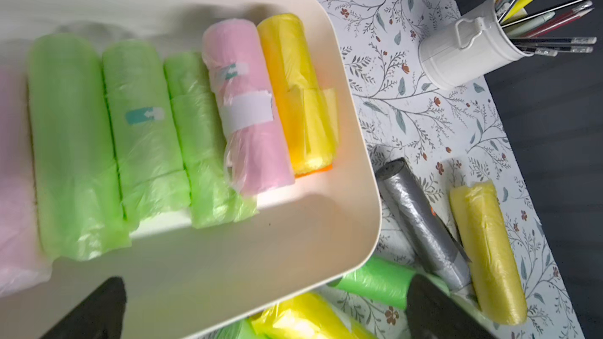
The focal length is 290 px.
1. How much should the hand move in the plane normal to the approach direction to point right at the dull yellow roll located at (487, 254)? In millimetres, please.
The in-plane displacement from the gripper axis to the dull yellow roll located at (487, 254) amounts to 280 millimetres to the right and 202 millimetres down.
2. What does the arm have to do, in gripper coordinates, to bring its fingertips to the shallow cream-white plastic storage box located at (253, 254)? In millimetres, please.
In the end effector's own frame, reaching the shallow cream-white plastic storage box located at (253, 254) takes a move of 9 millimetres to the left, 122 millimetres down and 119 millimetres forward.
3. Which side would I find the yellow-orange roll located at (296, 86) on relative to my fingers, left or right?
The yellow-orange roll located at (296, 86)? right.
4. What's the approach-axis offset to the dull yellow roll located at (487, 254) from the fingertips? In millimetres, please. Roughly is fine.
188 millimetres.
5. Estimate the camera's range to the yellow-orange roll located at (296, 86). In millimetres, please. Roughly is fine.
Somewhere near 240 millimetres.
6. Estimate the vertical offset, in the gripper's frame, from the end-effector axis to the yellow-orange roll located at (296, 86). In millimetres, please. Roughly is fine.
Shift 10 millimetres up to line up.
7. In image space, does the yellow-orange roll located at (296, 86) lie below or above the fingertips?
In the image, the yellow-orange roll located at (296, 86) is above the fingertips.
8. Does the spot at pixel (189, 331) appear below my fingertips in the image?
Yes.
